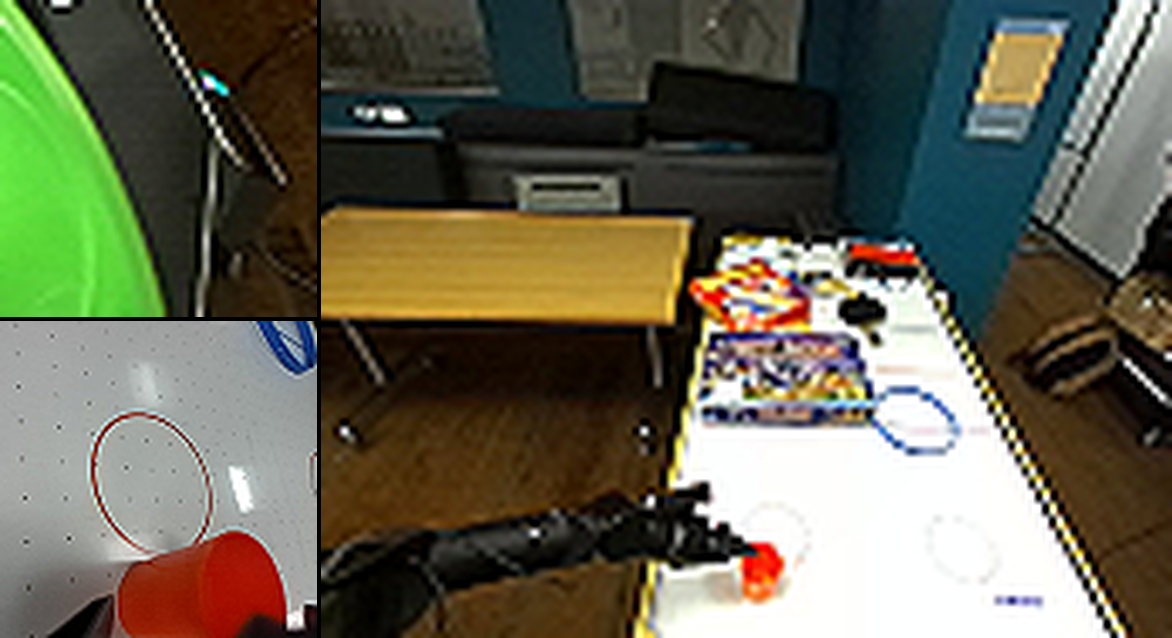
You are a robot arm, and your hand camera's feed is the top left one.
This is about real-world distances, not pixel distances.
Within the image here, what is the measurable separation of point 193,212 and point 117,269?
371 millimetres

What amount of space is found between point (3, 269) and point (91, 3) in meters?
0.39

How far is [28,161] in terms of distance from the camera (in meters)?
0.16

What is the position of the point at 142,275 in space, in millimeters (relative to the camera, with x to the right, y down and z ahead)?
(-3, 22, 111)

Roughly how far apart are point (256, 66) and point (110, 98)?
1.068 feet

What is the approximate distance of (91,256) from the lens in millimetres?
154

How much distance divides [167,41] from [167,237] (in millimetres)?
166

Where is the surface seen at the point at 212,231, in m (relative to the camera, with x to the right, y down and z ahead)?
(0.041, 0.059, 0.494)

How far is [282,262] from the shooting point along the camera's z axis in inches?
32.37

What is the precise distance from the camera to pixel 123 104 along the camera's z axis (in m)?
0.51

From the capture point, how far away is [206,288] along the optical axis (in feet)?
1.63

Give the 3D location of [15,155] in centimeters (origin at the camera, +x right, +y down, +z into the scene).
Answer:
(-4.0, -0.1, 16.0)

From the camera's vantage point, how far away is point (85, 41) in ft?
1.69

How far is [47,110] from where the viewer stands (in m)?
0.10

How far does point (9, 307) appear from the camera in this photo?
6.50 inches

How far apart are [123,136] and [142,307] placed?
394 mm

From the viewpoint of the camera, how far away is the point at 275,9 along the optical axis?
76.9 cm
